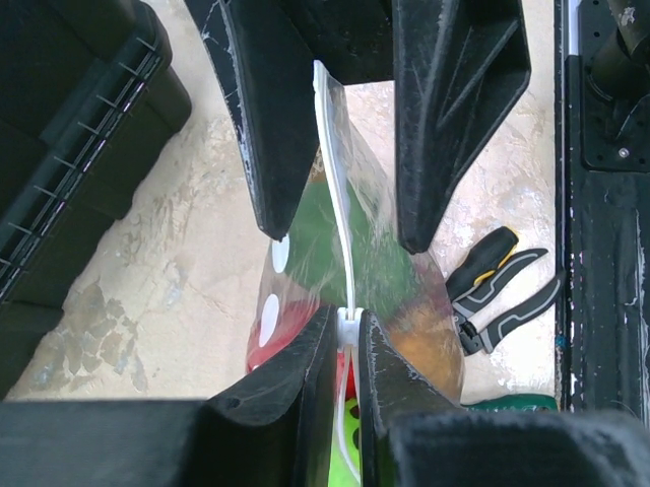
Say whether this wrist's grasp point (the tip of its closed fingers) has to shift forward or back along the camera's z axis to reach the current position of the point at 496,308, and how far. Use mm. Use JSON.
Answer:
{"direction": "forward", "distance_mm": 239}

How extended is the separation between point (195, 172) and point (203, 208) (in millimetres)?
40

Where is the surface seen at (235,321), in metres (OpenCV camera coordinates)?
(-0.082, 0.072, 0.416)

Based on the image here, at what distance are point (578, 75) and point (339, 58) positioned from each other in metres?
0.36

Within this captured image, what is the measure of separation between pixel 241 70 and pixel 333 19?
0.149 feet

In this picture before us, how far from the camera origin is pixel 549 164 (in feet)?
1.36

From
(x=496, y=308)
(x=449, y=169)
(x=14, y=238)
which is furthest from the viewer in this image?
(x=496, y=308)

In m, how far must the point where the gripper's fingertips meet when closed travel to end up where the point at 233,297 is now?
0.29

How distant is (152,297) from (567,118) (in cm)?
44.5

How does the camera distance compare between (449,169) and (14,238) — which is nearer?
(449,169)

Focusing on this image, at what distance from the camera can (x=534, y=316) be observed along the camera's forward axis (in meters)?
0.38

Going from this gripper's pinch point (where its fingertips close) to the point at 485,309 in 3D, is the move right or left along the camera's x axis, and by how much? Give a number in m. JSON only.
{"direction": "right", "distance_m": 0.139}

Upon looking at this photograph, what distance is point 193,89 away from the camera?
0.48 metres

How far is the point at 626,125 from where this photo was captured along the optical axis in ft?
1.30

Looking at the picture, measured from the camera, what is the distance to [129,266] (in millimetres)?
443

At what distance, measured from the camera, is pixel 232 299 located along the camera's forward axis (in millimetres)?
422

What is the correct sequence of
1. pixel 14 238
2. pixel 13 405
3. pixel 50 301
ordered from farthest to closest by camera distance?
pixel 50 301 → pixel 14 238 → pixel 13 405

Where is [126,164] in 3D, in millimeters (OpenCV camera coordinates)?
(-179, -72, 418)

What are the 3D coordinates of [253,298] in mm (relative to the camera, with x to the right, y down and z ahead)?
(-66, 52, 420)

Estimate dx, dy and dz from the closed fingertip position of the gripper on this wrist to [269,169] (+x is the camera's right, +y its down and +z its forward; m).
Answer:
(-0.028, -0.051, 0.009)

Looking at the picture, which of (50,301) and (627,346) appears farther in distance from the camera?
(50,301)

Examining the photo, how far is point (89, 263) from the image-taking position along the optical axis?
1.471ft

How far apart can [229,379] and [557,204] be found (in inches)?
13.84

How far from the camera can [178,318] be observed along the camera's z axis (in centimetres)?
42.4

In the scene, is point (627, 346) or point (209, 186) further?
point (209, 186)

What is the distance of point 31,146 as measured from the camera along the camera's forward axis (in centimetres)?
32.4

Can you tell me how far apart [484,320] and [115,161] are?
356 millimetres
